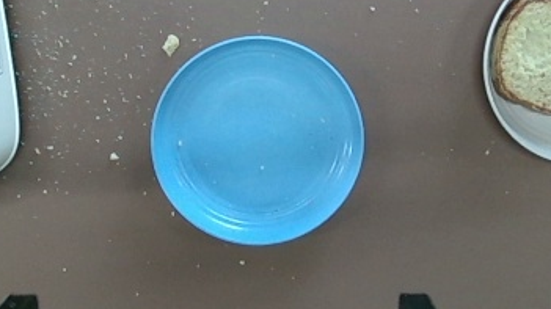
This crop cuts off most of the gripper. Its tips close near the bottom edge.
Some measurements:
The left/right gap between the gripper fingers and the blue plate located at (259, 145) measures 10mm right.
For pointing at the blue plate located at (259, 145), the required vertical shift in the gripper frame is down.
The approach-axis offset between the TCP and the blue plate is 420mm.
